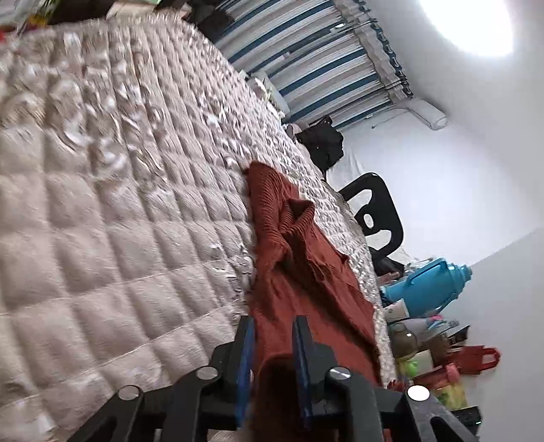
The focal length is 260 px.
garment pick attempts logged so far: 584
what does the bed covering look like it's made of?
It looks like quilted, padded fabric.

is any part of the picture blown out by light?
yes, the bright spot at top right

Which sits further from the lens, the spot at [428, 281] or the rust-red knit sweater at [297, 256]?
the spot at [428, 281]

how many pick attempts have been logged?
584 attempts

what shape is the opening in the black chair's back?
rounded, roughly oval

